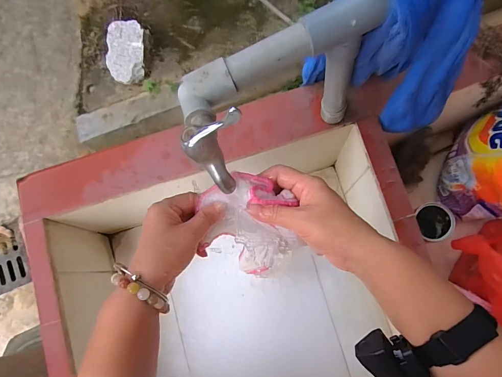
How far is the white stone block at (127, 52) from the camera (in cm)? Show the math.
Opposite edges: (124, 20), (126, 85)
True span ≈ 26.8 cm
Apparent span = √((126 − 124)² + (85 − 20)²) = 65 px
Focal length ≈ 320 px
Depth = focal length × true span ÷ apparent span = 320 × 26.8 ÷ 65 = 131.9 cm
